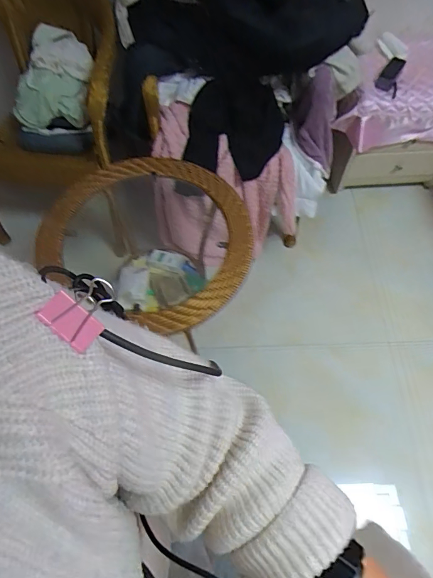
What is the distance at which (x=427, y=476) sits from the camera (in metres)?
1.519

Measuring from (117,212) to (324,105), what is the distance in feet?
2.437

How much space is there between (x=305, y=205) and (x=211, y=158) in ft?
1.298

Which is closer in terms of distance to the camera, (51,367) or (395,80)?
(51,367)

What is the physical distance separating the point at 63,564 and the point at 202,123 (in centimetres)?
144.9

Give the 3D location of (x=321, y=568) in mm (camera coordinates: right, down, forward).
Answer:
(81, 215, 315)

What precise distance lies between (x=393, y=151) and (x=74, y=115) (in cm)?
125.7

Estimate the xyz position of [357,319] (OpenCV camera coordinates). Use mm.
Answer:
(588, 127, 1713)

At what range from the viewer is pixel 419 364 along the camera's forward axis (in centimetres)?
156.5

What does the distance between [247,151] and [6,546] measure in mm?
1536

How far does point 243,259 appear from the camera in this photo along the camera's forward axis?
3.525ft

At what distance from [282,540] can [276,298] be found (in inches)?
58.10

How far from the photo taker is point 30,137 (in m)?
1.515

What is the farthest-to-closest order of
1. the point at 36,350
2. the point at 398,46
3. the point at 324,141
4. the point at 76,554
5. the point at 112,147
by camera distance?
the point at 112,147 > the point at 398,46 > the point at 324,141 > the point at 76,554 > the point at 36,350

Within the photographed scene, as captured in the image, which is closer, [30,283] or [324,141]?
[30,283]

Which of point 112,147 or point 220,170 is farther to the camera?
point 112,147

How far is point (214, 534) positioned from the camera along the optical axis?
1.126ft

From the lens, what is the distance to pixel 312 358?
162.9 cm

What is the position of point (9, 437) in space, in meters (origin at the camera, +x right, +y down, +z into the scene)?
(-0.098, 0.070, 0.194)

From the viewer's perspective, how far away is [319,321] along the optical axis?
5.617 feet

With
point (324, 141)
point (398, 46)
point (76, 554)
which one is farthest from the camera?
point (398, 46)

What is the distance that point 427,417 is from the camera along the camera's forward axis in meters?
1.547

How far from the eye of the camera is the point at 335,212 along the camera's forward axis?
200.4 centimetres
